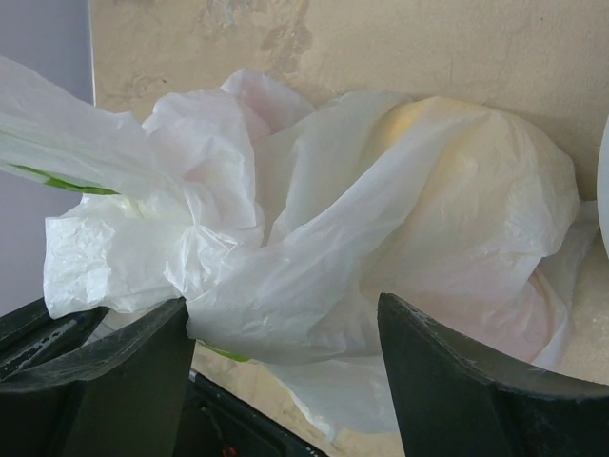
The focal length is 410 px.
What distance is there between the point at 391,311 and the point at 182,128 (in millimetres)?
98

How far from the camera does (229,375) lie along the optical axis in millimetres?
414

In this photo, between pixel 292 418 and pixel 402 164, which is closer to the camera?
pixel 402 164

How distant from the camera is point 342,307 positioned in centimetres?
13.5

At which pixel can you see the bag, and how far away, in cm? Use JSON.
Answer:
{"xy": [416, 200], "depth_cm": 15.9}

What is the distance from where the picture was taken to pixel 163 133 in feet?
0.489

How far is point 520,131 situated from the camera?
0.175m

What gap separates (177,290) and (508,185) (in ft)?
0.442

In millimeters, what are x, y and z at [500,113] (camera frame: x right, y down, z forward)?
(84, -49, 178)

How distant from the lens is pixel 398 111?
21.2 centimetres

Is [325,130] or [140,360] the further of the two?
[325,130]

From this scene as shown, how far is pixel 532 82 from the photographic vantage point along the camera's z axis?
217mm

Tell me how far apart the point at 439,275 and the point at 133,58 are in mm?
392

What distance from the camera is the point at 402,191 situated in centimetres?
15.3

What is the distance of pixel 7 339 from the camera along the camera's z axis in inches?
4.65

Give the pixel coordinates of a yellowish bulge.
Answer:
[410, 116]

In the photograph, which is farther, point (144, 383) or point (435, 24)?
point (435, 24)

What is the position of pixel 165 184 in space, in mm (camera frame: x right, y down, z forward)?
(-45, -14, 131)

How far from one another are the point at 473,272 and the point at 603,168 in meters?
0.059
